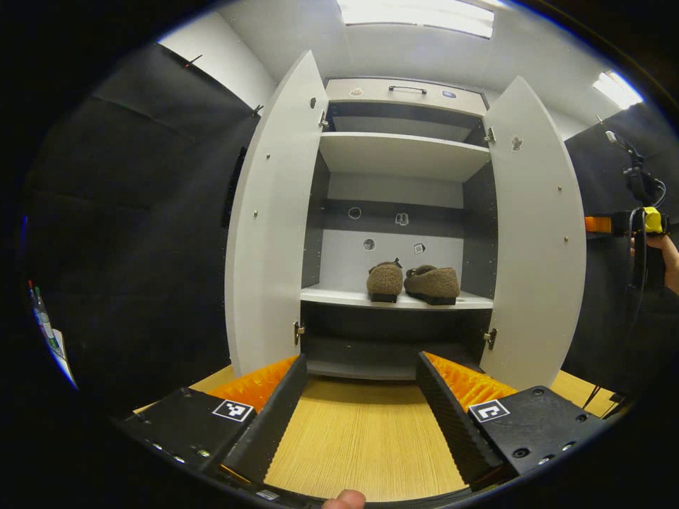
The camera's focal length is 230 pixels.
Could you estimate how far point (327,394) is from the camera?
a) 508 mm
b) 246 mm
a
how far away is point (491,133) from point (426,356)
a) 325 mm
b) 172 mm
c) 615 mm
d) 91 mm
c
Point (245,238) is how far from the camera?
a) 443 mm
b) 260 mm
b
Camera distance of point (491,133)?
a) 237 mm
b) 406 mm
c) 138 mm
b
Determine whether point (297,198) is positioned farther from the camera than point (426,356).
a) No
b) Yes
b
